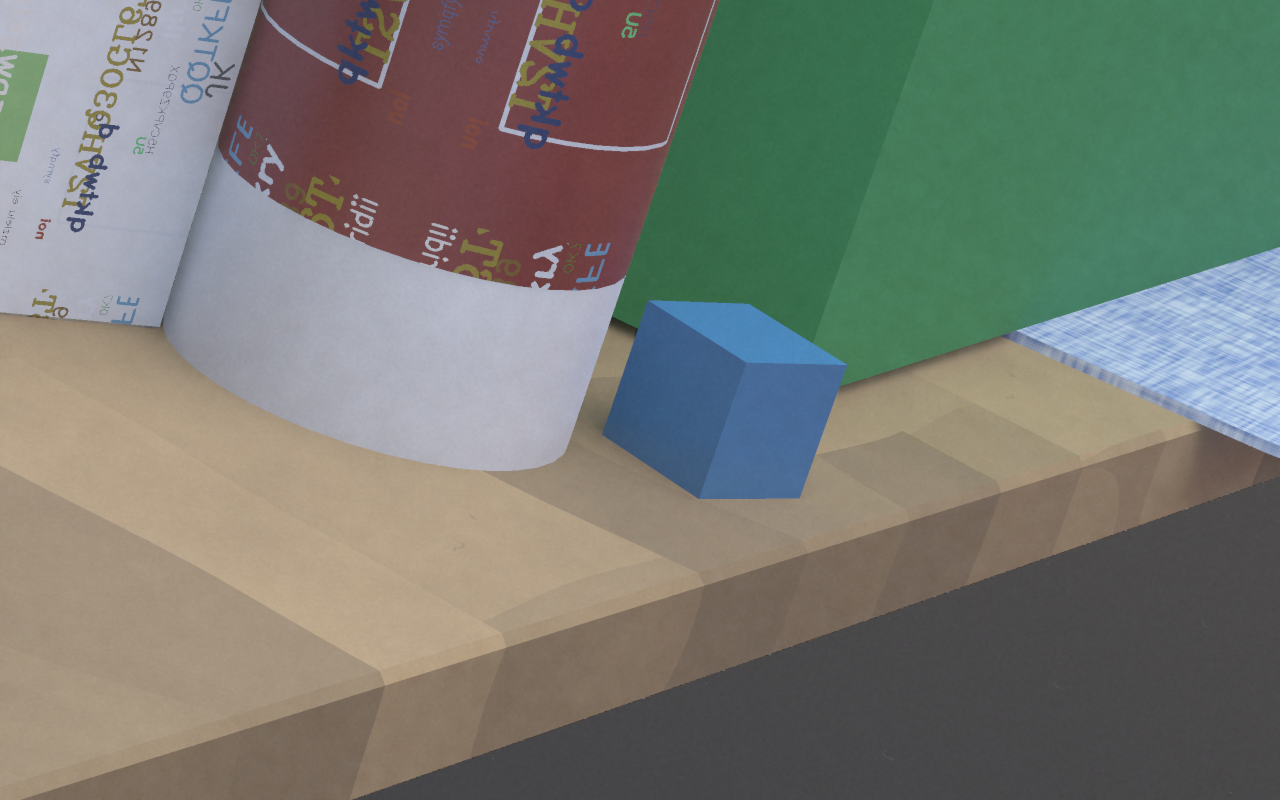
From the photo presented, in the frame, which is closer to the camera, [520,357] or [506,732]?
[506,732]

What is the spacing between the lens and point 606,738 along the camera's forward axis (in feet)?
10.733

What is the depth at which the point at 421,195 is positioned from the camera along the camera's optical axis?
93.9 cm

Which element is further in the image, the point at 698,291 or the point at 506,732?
the point at 698,291

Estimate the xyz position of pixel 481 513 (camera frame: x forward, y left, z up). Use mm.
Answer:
(941, 31, -22)

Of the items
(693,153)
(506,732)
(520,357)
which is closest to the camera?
(506,732)

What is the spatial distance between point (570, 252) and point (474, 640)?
110mm

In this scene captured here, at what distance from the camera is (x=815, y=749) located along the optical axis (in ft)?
11.093

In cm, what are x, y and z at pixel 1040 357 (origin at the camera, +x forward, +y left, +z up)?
(118.4, -9.9, 1.0)

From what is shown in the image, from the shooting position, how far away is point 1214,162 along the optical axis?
4.192ft

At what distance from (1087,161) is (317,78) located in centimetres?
29.6

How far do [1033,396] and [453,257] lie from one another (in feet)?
0.804

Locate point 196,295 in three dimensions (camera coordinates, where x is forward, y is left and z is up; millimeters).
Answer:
(970, 90, 21)

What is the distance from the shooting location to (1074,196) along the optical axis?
1.185 metres

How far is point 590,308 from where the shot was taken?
968 millimetres

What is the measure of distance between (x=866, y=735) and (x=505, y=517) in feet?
8.248

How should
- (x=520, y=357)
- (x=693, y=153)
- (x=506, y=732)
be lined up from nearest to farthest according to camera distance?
(x=506, y=732), (x=520, y=357), (x=693, y=153)

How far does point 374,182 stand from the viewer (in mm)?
940

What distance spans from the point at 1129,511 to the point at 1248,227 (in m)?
0.198

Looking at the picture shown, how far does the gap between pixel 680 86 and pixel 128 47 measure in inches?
4.33

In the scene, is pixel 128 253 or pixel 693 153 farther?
pixel 693 153

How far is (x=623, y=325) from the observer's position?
3.589 feet

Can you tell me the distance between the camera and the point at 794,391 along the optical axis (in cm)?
99.9
